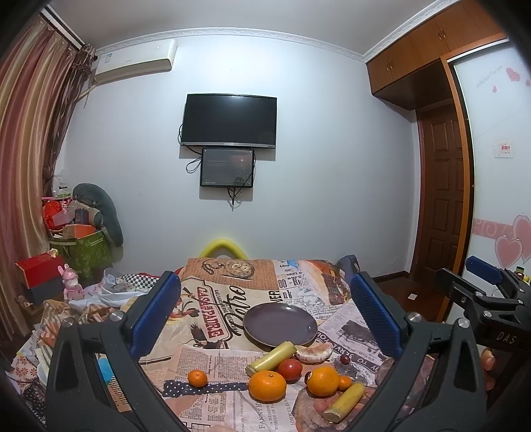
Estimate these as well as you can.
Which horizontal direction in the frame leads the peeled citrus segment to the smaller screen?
left
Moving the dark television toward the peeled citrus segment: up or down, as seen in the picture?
down
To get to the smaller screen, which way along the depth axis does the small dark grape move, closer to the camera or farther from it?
farther
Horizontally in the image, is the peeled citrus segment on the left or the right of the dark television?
right
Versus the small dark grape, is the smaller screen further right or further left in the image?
left
